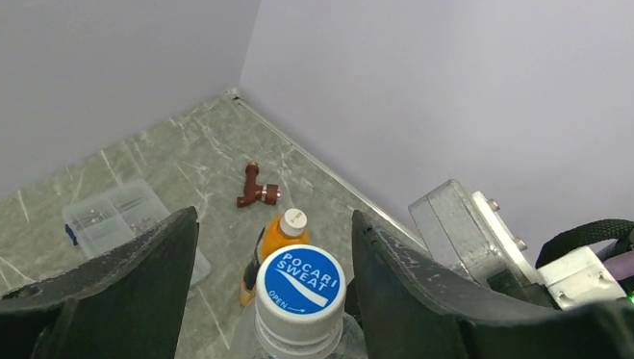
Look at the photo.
Along the camera's viewing axis, the point at column 389, row 121 is 0.83 m out.
Along the camera's viewing axis, the point at column 413, row 61 is 0.75 m out.
Along the camera's viewing axis, the point at column 282, row 130 is 0.99 m out.
